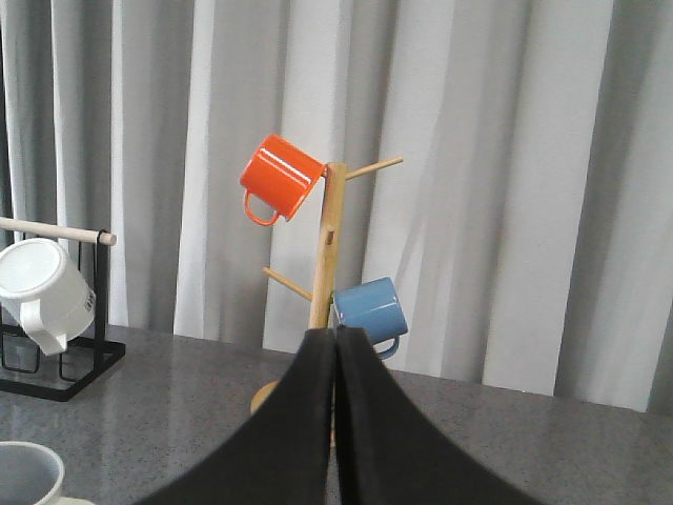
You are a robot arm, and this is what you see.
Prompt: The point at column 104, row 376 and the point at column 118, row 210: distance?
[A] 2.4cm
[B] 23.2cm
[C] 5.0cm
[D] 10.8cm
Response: B

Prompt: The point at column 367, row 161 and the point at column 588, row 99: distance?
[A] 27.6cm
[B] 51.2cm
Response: A

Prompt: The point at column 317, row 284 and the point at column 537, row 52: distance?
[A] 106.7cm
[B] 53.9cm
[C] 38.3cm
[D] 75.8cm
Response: C

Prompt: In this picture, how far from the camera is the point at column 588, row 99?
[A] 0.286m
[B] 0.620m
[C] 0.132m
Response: B

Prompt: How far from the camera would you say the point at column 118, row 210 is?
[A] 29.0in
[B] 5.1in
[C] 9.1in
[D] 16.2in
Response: A

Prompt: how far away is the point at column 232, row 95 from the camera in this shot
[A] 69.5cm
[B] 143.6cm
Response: A

